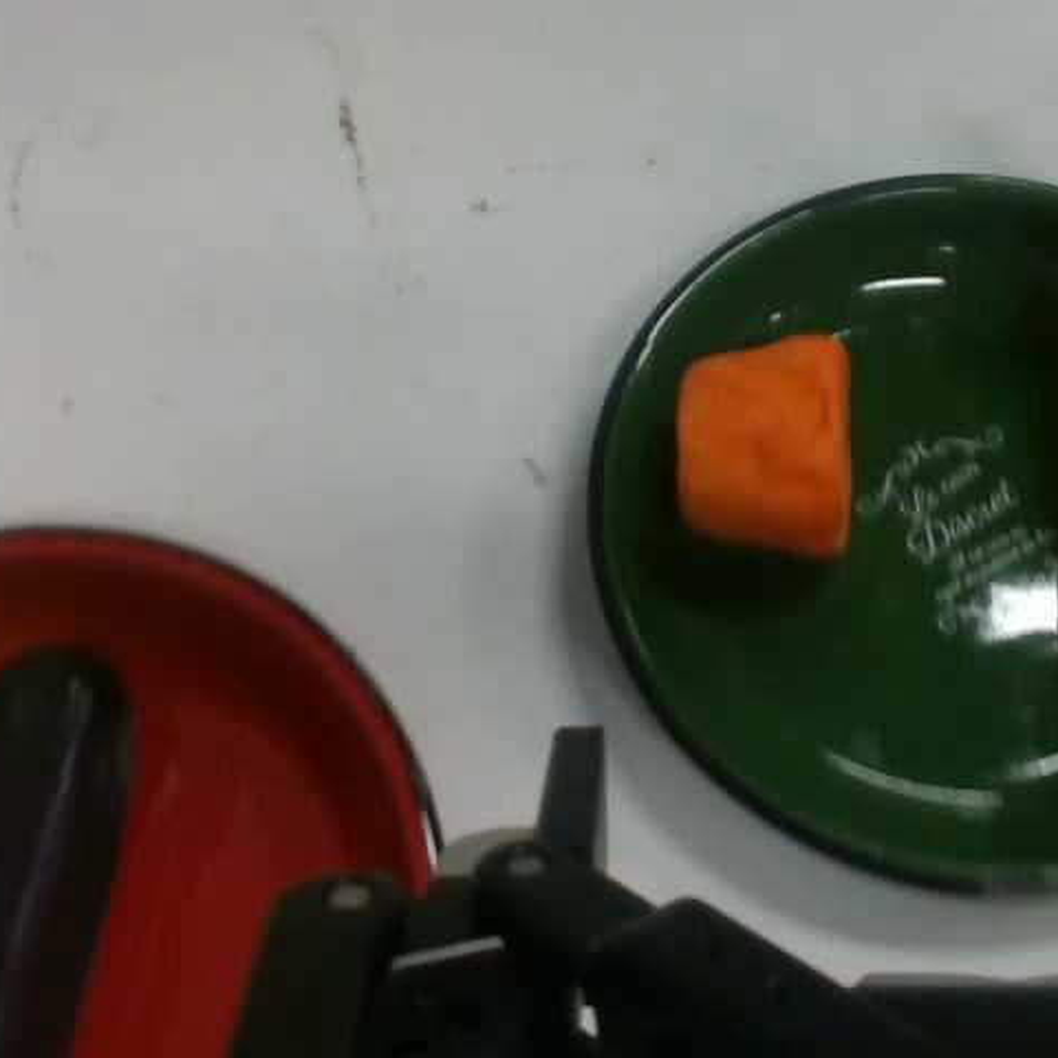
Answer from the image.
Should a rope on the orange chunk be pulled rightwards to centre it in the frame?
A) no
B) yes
A)
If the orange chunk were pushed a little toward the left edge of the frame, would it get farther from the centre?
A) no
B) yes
A)
